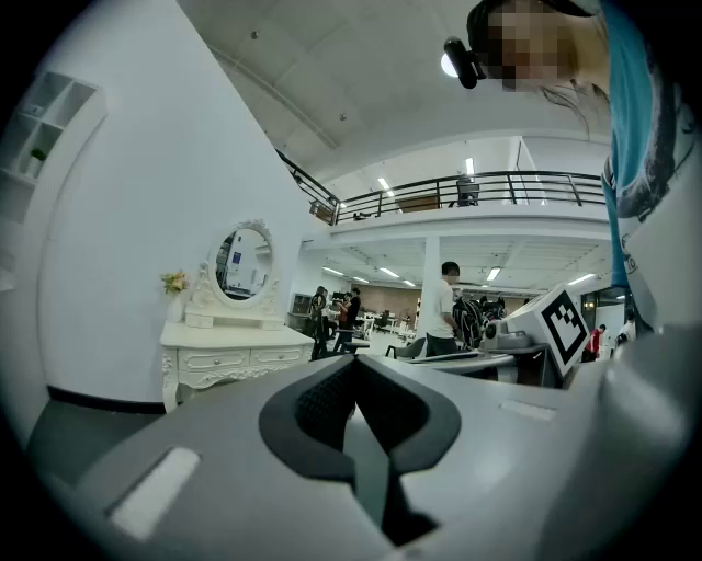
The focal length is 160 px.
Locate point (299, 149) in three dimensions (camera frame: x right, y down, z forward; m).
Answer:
(-1.793, -4.328, 4.560)

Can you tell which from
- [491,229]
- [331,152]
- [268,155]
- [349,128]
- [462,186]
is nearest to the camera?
[268,155]

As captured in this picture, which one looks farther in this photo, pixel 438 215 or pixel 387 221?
pixel 387 221

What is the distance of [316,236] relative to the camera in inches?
158.41

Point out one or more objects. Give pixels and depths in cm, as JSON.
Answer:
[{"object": "table", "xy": [235, 355], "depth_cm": 75.8}]

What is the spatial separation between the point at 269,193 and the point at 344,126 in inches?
168.31

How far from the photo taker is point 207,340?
677 mm

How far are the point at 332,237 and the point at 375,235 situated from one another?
1.202 metres

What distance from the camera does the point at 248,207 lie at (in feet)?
3.633

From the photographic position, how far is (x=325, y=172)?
15.672 ft

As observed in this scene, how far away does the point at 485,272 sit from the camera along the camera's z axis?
3.850 meters

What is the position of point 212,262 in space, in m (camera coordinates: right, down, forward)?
(-0.971, -0.114, 0.934)

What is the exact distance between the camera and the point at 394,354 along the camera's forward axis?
1997mm

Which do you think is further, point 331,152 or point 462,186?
point 331,152

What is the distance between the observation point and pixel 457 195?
2.784m

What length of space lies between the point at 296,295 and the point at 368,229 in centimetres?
270.4

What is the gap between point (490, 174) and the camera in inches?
92.11

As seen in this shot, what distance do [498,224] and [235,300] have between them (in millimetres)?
3497
